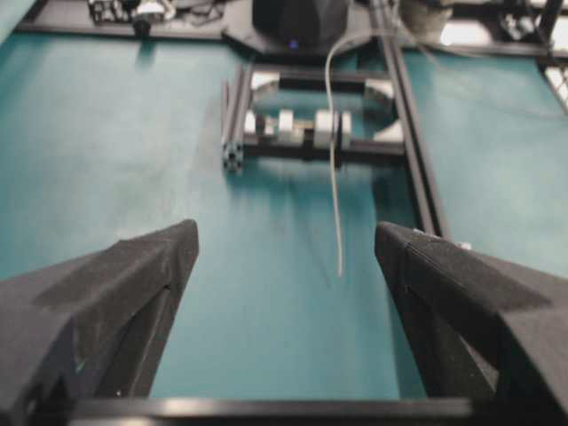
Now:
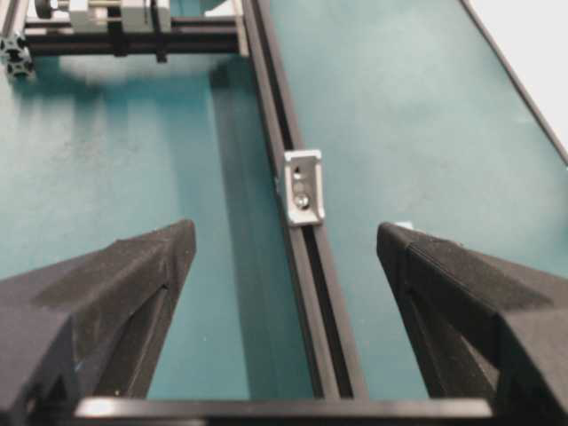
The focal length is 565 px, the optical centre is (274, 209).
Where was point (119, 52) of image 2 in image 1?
[306, 159]
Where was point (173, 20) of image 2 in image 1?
[352, 141]
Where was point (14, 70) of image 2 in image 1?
[229, 167]
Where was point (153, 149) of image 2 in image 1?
[328, 233]
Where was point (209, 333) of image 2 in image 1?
[368, 373]
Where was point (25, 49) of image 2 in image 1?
[240, 153]
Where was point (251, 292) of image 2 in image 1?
[402, 348]
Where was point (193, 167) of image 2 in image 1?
[358, 250]
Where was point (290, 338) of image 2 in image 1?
hidden
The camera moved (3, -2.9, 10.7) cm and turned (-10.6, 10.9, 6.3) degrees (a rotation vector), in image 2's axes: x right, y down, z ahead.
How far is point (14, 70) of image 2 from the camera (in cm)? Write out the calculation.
In image 1: (229, 167)
Lens distortion: small
Without the rotation = (229, 167) rotated by (10.6, -10.9, -6.3) degrees = (104, 67)
Disparity in x = 104 - 14 = 90 px
Pixels from centre = 104 - 274 = -170 px
Depth = (focal length · move right - pixels from centre · move ahead) / disparity = (565 · 3 - (-170) · 10.7) / 90 = (1695 - (-1819)) / 90 = 3514 / 90 = 39.0 cm
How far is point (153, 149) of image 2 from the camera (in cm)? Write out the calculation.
In image 1: (328, 233)
Lens distortion: small
Without the rotation = (328, 233) rotated by (10.6, -10.9, -6.3) degrees = (217, 128)
Disparity in x = 217 - 153 = 64 px
Pixels from centre = 217 - 274 = -57 px
Depth = (focal length · move right - pixels from centre · move ahead) / disparity = (565 · 3 - (-57) · 10.7) / 64 = (1695 - (-609.9)) / 64 = 2304.9 / 64 = 36.0 cm
